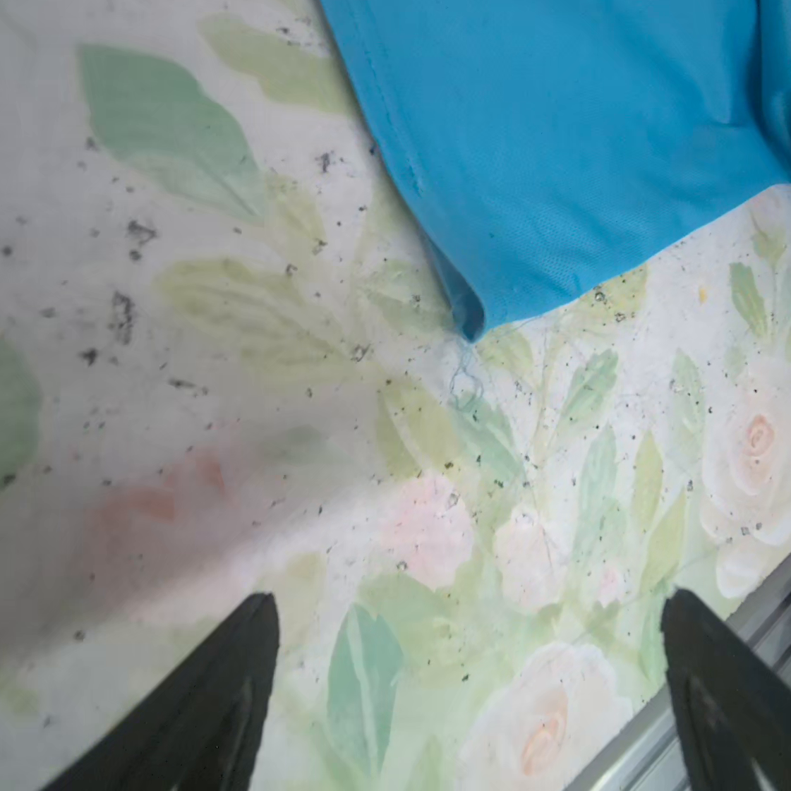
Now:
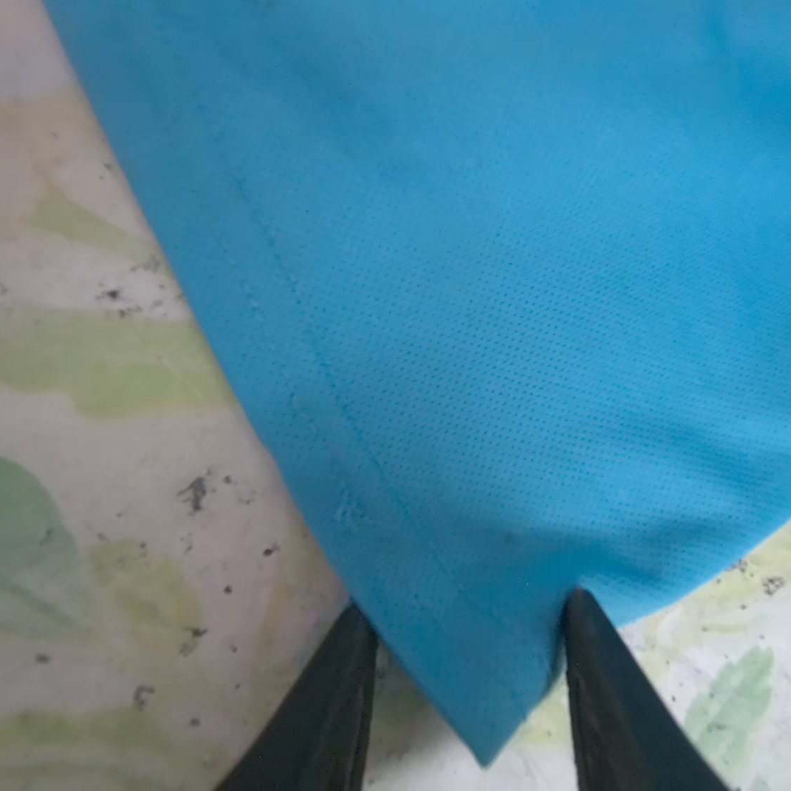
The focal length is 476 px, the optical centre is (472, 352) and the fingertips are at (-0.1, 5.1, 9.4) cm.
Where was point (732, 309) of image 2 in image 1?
[606, 152]
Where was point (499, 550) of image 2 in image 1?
[486, 240]
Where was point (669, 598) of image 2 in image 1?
[569, 297]
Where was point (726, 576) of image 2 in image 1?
[596, 301]
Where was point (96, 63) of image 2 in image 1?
out of view
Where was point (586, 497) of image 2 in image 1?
[529, 225]
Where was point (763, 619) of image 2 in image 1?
[614, 335]
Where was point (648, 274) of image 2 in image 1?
[566, 120]
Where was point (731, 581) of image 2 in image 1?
[598, 308]
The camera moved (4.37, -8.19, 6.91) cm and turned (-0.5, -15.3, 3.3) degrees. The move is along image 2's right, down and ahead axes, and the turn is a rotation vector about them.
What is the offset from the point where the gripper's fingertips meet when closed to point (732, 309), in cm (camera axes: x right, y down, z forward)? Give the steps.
In image 1: (606, 152)
Lens distortion: small, but non-square pixels can throw off triangulation
Depth ≈ 11.6 cm
Right of the camera = (x - centre x) · depth / focal length = (732 - 472) · 11.6 / 476 = 6.3 cm
Down from the camera = (y - centre y) · depth / focal length = (309 - 352) · 11.6 / 476 = -1.0 cm
Offset = (right, down, depth) - fingertips = (6.3, -1.0, 11.6) - (-0.1, 5.1, 9.4) = (6.4, -6.1, 2.2) cm
Is that point where the fingertips would close? no
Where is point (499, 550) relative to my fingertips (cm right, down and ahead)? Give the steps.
In image 1: (486, 240)
Lens distortion: small
Corrected for the turn = (486, 240) rotated by (0.5, 15.3, -3.3) degrees = (610, 226)
Disparity in y = 226 - 550 = -324 px
Pixels from centre = 226 - 352 = -126 px
Depth = (focal length · move down - pixels from centre · move ahead) / disparity = (476 · (-8.19) - (-126) · 6.91) / (-324) = (-3898.44 - (-870.66)) / (-324) = -3027.78 / (-324) = 9.3 cm
Right of the camera ≈ 0.5 cm
Down from the camera ≈ 3.7 cm
Offset = (right, down, depth) - fingertips = (0.5, 3.7, 9.3) - (-0.1, 5.1, 9.4) = (0.6, -1.4, -0.1) cm
Is that point where the fingertips would close? maybe
